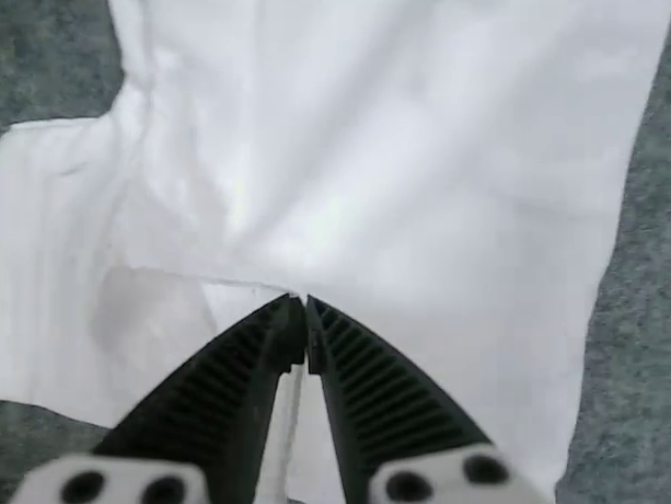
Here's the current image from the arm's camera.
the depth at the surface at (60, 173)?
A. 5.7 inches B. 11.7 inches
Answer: A
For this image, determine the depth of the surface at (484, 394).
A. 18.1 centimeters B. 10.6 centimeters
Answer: A
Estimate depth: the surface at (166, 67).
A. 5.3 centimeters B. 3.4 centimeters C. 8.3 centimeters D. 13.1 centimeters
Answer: D
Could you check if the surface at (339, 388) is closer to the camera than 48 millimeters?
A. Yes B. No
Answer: B
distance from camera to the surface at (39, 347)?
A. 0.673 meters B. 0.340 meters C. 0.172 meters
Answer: C
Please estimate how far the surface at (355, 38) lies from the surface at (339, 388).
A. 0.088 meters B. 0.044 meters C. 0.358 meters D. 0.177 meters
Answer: A
